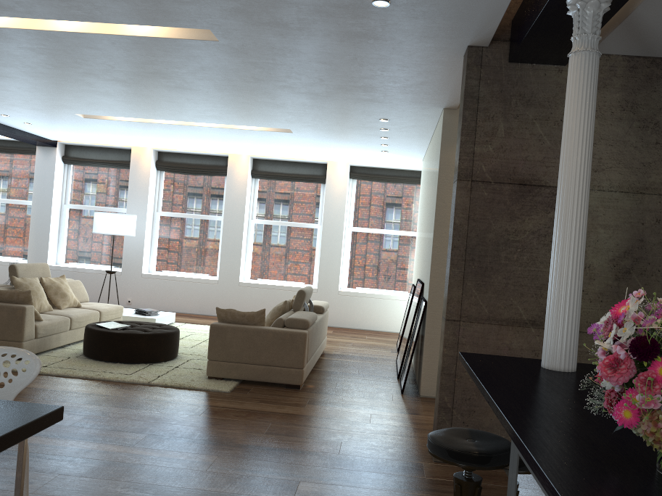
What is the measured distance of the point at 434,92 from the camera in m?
6.01

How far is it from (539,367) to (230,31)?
3.20m

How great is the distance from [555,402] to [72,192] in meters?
11.7

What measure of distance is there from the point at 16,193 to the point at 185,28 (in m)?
9.13

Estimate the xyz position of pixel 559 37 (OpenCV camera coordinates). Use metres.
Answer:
(1.42, -1.31, 3.96)

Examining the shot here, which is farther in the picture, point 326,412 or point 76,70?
point 76,70

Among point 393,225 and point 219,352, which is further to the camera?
point 393,225

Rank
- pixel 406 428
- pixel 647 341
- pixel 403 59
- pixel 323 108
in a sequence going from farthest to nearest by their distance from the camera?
pixel 323 108
pixel 406 428
pixel 403 59
pixel 647 341

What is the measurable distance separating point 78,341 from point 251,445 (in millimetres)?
4394

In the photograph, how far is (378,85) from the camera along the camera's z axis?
595 centimetres

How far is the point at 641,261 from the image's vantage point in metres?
4.48

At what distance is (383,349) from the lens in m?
9.55

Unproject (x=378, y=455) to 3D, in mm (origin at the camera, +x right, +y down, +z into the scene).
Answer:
(348, 1503, 4666)

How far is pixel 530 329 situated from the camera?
4.54 metres

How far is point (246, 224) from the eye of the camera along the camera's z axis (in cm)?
1211

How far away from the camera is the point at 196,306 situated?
11956 mm

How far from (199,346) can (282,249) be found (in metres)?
3.96

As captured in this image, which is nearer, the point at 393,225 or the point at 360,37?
the point at 360,37

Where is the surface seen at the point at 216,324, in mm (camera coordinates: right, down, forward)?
(-1171, 783, 6610)

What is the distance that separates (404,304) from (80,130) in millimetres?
6201

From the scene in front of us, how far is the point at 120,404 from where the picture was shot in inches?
215

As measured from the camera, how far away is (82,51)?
5.65 metres

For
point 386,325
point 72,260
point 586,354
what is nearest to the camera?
point 586,354
